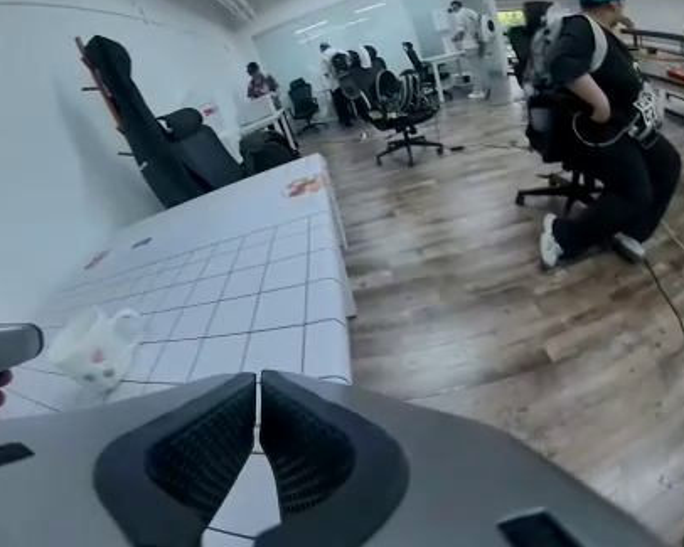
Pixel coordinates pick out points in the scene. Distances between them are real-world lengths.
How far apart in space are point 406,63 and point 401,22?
2.362 ft

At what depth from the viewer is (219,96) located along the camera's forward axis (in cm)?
234.6

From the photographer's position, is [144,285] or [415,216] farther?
[415,216]

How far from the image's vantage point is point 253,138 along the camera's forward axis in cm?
96.6

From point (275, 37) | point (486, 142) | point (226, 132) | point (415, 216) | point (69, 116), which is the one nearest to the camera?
point (69, 116)

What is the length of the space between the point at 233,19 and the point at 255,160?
4946 mm

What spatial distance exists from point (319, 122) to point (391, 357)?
15.785 ft

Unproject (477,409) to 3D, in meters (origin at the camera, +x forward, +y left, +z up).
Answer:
(0.832, -0.478, -0.459)

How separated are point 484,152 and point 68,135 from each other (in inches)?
117.97

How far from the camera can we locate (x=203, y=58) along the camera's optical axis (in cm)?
205.1

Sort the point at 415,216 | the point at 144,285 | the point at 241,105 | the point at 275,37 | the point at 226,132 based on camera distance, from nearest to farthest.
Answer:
the point at 144,285, the point at 415,216, the point at 226,132, the point at 241,105, the point at 275,37

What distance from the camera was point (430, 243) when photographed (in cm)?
147.6

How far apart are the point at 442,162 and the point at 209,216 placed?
85.31 inches

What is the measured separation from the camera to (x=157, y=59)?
1255 mm

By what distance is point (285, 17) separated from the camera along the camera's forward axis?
315.8 cm

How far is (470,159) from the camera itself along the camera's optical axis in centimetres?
210.2

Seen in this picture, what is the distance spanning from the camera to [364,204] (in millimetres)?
1974

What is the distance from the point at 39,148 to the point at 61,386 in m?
1.050

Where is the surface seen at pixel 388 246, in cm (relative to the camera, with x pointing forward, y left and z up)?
(154.5, -27.6, 15.6)

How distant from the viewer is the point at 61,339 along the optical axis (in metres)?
0.214

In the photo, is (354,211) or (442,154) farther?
(442,154)

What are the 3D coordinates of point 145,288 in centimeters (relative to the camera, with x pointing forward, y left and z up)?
(41.8, 39.4, -4.2)

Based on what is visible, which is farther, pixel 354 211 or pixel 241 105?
pixel 241 105
